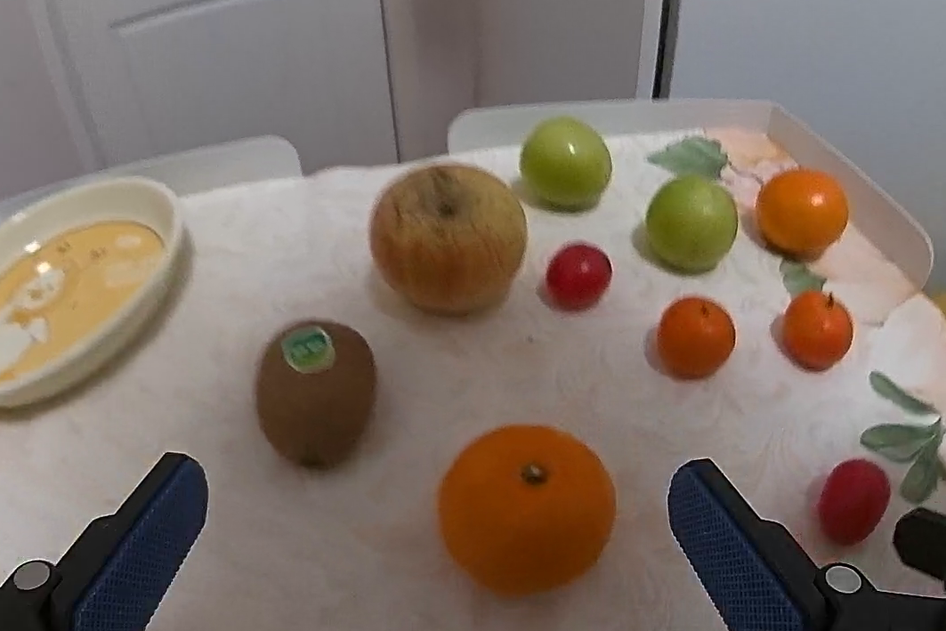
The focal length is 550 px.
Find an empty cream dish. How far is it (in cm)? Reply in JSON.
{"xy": [53, 291], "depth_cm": 28.9}
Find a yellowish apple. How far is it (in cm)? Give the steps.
Location: (447, 238)
Endpoints: (368, 232), (526, 246)
Size in pixels = sqrt((526 - 368)**2 + (246 - 232)**2) = 159 px
True size ~ 7.0 cm
Depth = focal length * true size / size in pixels = 550 * 7.0 / 159 = 24.2 cm
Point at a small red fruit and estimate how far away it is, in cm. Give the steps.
Location: (578, 273)
Endpoints: (569, 311), (586, 243)
Size in pixels = sqrt((586 - 569)**2 + (311 - 243)**2) = 70 px
True size ~ 3.4 cm
Depth = focal length * true size / size in pixels = 550 * 3.4 / 70 = 26.7 cm
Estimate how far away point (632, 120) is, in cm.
36.3
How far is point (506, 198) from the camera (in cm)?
24.0
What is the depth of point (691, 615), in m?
0.150
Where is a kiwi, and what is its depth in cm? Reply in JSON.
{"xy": [316, 393], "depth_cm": 19.2}
